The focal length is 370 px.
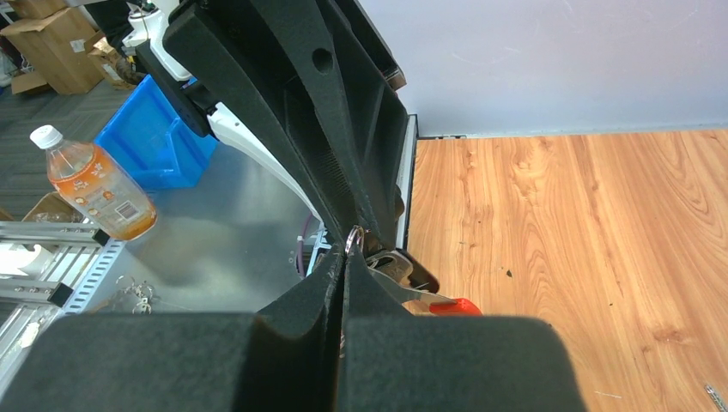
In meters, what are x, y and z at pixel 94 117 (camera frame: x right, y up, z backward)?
(-1.935, 0.631, -2.662)

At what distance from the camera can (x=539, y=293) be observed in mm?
436

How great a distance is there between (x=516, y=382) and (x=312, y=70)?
0.440 ft

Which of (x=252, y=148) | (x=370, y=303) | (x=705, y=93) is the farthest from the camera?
(x=705, y=93)

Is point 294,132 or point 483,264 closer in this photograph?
point 294,132

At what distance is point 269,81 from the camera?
155mm

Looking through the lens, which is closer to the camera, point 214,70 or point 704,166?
point 214,70

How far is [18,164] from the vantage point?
244.4 centimetres

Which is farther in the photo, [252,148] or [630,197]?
[630,197]

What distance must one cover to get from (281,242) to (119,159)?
13.77 inches

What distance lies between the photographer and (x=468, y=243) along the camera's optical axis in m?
0.50

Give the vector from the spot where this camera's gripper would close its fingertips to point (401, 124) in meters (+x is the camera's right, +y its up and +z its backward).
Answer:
(0.027, 0.061, -0.042)

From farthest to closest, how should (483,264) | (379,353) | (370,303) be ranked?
(483,264)
(370,303)
(379,353)

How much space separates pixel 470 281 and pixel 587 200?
0.21 metres

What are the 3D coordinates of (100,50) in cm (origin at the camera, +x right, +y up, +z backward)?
(-193.9, 114.3, -271.8)

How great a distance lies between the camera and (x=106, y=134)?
0.63 metres

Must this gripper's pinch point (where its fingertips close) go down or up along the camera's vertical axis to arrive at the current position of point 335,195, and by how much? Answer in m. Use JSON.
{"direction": "up", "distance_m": 0.023}

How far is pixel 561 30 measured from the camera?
0.53 m

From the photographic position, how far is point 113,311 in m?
0.52

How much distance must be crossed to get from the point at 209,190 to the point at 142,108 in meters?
0.22

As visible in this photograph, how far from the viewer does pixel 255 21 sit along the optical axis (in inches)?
5.76

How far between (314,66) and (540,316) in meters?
0.40

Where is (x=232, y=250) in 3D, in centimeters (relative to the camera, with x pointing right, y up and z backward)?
(-19.6, -7.1, -56.2)

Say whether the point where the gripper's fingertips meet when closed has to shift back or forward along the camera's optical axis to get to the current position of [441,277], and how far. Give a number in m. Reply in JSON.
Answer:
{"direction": "forward", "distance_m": 0.323}

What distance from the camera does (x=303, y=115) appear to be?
0.16 m

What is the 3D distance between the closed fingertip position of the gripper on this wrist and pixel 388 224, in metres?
0.02

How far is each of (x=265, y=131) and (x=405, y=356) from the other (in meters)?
0.14
